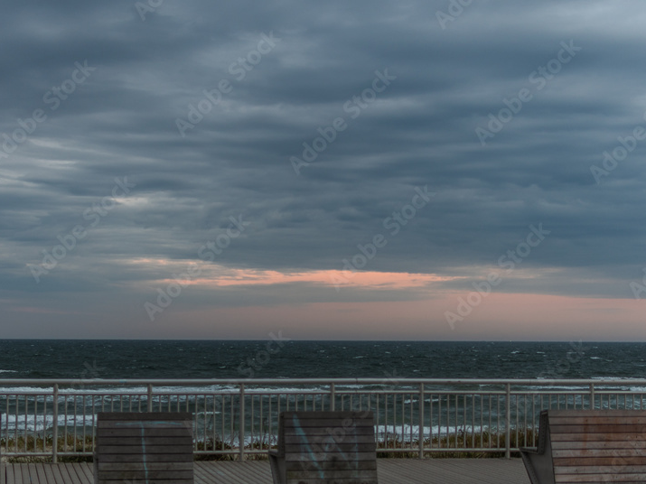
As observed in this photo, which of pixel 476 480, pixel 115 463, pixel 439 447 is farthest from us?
pixel 439 447

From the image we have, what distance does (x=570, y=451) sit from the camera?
31.6ft

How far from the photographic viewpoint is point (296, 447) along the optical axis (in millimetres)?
9231

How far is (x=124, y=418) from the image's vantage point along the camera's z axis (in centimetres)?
910

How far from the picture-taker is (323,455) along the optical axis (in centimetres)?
927

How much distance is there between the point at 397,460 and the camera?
12989 millimetres

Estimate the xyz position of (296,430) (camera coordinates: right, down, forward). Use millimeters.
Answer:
(-284, 2037, 9321)

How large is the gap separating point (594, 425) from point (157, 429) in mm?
4813

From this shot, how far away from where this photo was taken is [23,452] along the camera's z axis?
1185cm

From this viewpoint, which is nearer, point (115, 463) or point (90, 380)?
point (115, 463)

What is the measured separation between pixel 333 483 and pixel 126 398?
2032cm

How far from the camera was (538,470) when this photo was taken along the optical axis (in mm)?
10014

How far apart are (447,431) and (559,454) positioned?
3295mm

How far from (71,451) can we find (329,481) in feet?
15.1

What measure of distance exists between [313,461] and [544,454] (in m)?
2.65

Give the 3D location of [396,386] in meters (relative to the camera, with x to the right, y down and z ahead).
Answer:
(4.39, 8.73, 52.19)

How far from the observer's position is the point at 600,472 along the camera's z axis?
379 inches

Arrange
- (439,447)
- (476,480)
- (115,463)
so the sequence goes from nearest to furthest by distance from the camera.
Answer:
1. (115,463)
2. (476,480)
3. (439,447)

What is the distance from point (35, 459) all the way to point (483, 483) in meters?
6.28

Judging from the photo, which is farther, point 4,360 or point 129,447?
point 4,360

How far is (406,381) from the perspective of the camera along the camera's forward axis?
12995 mm

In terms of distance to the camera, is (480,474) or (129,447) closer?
(129,447)

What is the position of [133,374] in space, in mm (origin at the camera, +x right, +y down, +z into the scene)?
(-13808, 9639, 62312)
